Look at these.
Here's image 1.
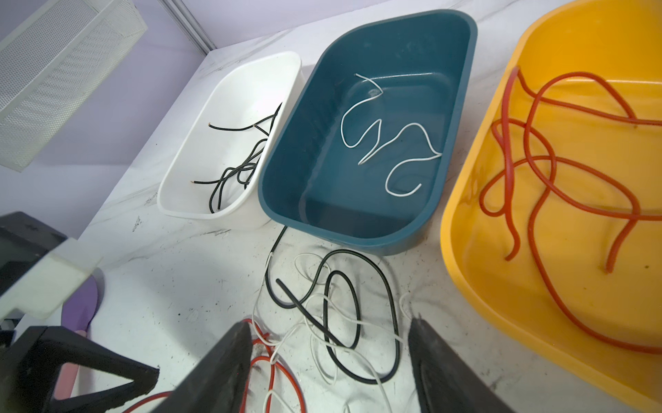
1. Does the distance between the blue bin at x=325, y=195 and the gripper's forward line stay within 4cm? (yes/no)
yes
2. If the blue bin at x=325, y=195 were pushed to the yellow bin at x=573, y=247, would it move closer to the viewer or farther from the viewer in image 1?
closer
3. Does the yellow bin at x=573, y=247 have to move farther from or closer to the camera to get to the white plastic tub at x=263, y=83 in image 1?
farther
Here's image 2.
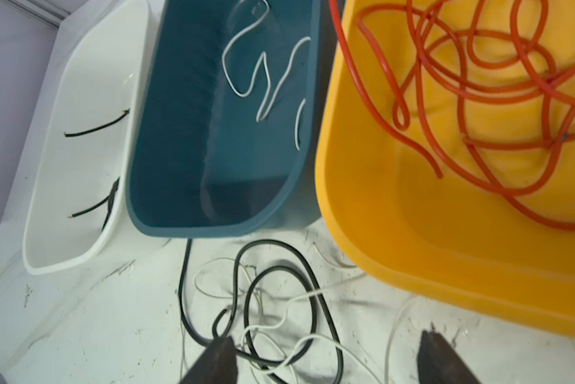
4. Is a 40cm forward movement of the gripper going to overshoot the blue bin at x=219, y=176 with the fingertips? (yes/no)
yes
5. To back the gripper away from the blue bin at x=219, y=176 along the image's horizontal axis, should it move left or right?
right
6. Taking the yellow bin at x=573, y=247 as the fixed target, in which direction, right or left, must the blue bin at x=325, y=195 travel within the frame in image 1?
right
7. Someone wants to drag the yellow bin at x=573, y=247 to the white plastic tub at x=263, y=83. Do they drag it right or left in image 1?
left
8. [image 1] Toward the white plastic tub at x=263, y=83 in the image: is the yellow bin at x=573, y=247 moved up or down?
up
